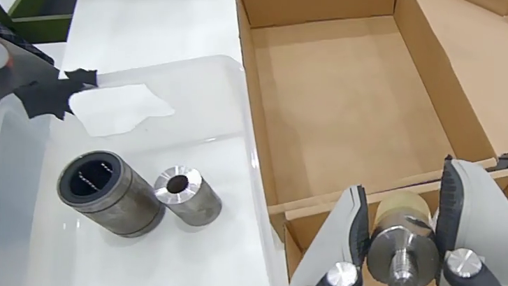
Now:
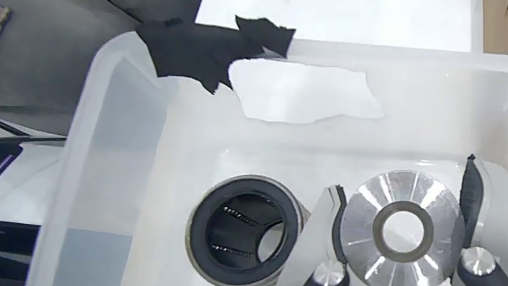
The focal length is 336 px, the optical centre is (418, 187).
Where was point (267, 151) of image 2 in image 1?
hidden
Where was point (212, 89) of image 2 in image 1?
[61, 117]
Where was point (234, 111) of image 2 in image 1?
[82, 133]
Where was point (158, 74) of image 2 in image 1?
[30, 116]
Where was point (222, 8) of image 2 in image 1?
hidden
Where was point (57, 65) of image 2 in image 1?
out of view
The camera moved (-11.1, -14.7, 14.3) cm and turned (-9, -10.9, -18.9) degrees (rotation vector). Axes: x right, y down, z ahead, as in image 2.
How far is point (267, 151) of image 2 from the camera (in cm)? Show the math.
Same point in image 1: hidden, so can't triangulate
Depth ≈ 23.0 cm
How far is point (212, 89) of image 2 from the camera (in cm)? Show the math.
Same point in image 1: (61, 117)
Lens distortion: too large to triangulate
Depth ≈ 16.3 cm
